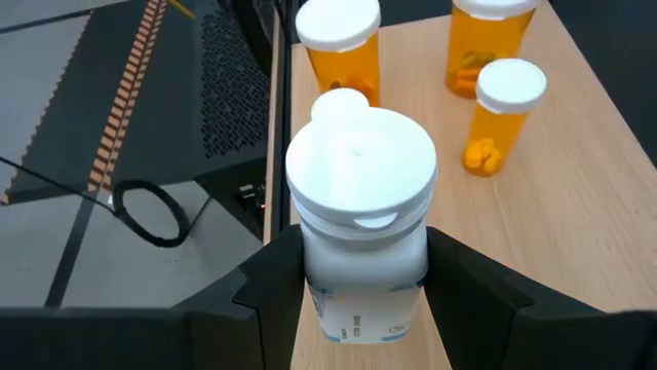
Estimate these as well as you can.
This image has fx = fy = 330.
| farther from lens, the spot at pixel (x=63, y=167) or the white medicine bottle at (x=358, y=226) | spot at pixel (x=63, y=167) |
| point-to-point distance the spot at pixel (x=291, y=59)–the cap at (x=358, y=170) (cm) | 21.4 |
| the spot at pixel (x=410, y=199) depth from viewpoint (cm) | 7.1 |
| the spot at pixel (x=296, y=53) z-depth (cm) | 26.3 |
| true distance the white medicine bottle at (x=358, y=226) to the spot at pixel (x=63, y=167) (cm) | 195.4 |
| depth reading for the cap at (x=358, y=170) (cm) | 7.7 |
